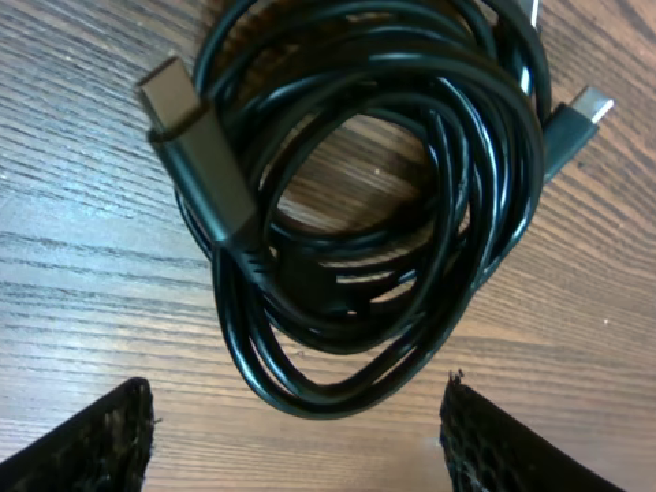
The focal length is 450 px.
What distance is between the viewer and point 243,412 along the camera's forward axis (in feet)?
0.705

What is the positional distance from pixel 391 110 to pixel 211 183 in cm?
6.7

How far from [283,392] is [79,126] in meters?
0.090

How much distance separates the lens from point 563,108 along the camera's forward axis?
0.122m

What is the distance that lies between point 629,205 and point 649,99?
4.5 cm

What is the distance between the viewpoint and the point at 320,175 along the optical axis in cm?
14.3

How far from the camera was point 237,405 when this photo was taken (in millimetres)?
211

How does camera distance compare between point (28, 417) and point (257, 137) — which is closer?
point (257, 137)

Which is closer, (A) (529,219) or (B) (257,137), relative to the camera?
(B) (257,137)

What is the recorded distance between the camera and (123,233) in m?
0.142

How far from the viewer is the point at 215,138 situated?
63 millimetres

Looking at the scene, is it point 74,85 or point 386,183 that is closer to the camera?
point 74,85

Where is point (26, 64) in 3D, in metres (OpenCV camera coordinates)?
(-0.076, -0.046, 0.107)

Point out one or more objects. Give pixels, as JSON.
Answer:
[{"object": "coiled cables", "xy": [494, 179]}]

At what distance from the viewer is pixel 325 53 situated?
0.290 feet

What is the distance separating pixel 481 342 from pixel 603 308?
6.1cm

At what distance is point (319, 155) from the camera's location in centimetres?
13.8

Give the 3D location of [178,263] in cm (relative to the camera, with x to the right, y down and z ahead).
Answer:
(-5.3, 0.6, 15.3)
